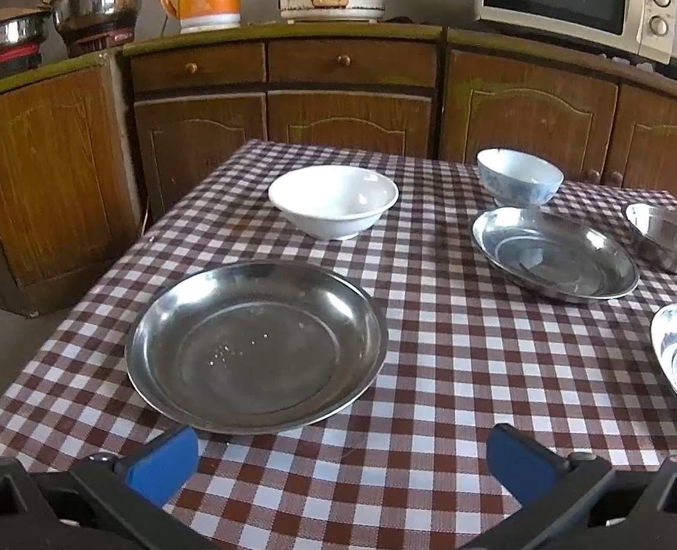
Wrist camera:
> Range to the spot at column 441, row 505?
0.242 m.
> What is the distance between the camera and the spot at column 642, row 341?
0.373 m.
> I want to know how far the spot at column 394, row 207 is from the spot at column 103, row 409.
0.443 m.
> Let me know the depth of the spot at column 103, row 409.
0.298 m.
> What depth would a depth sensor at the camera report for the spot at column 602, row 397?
0.316 m.
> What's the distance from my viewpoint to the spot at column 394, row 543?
0.220 m.
